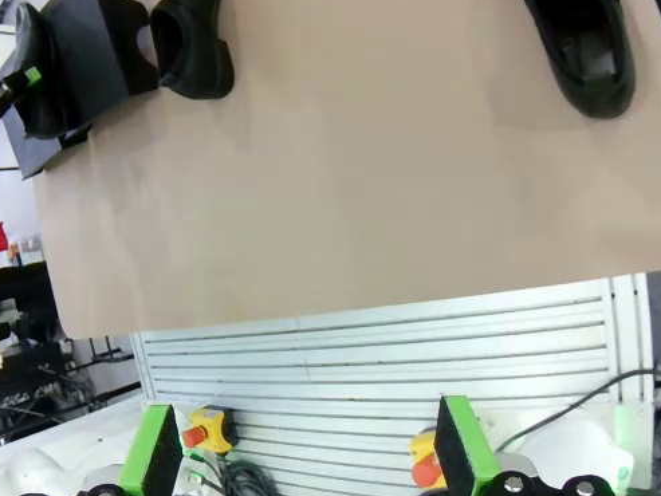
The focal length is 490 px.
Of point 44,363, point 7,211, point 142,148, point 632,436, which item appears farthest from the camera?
point 7,211

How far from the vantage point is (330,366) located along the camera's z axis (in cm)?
77.2

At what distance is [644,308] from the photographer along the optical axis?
0.499 meters

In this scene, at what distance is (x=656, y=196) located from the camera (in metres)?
0.372

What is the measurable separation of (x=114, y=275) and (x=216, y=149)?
358 millimetres

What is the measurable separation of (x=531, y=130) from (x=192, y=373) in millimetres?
817

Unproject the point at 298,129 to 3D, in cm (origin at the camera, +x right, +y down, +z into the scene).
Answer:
(-3.8, -14.4, 57.8)

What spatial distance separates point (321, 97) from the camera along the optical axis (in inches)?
21.78

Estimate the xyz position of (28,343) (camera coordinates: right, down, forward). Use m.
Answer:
(-2.142, 0.670, 2.959)

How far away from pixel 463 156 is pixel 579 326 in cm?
26.9

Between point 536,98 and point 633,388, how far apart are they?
1.222ft

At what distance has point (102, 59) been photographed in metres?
0.657

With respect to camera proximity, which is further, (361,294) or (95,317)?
(95,317)

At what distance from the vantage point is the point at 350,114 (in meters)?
0.535

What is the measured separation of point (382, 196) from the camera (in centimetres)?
52.8

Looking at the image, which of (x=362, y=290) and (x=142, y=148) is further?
(x=142, y=148)

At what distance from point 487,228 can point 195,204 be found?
0.421 meters

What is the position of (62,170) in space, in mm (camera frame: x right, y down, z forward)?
(-563, -169, 914)

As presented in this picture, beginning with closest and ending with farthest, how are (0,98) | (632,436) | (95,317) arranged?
(632,436)
(0,98)
(95,317)

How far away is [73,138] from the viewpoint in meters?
0.807

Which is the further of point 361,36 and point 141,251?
point 141,251

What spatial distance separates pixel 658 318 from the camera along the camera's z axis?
43.59 inches

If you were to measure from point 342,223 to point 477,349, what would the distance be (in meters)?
0.257
